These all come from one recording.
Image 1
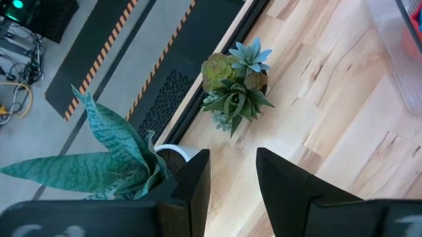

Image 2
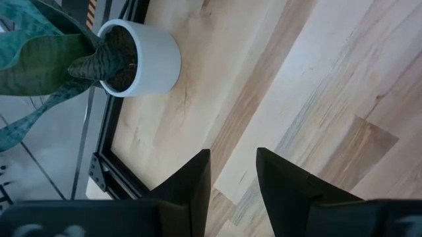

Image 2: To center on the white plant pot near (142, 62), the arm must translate left.
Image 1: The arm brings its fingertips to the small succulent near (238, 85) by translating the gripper 2.2 centimeters to the right, 0.2 centimeters up and 18.4 centimeters forward.
